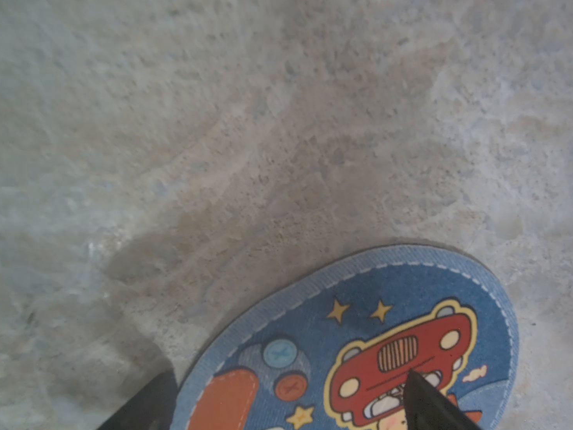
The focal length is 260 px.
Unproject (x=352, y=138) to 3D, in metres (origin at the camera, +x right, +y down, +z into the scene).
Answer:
(0.020, -0.022, 0.080)

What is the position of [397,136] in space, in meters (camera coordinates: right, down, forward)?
(0.035, -0.023, 0.083)

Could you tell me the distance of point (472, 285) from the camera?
0.11 m

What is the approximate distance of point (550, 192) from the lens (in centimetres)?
10.2

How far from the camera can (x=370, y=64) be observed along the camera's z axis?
0.248ft

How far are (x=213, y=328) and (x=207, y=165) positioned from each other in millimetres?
52

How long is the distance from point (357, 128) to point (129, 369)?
0.10 meters

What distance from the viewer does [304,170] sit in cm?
8.0

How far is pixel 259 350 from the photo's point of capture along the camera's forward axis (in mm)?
93

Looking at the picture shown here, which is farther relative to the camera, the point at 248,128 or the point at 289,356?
the point at 289,356

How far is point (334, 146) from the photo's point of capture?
0.262ft

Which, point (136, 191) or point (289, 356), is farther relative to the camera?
point (289, 356)

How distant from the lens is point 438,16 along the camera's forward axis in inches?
2.97

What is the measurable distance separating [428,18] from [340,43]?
27mm

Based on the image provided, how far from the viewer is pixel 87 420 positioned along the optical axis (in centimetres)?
8.9

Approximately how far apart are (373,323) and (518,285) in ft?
0.24

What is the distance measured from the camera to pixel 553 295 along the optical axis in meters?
0.12

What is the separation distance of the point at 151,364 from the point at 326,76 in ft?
0.33

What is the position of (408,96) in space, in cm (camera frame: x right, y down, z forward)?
(3.7, -3.4, 8.0)

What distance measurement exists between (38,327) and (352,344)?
4.06 inches
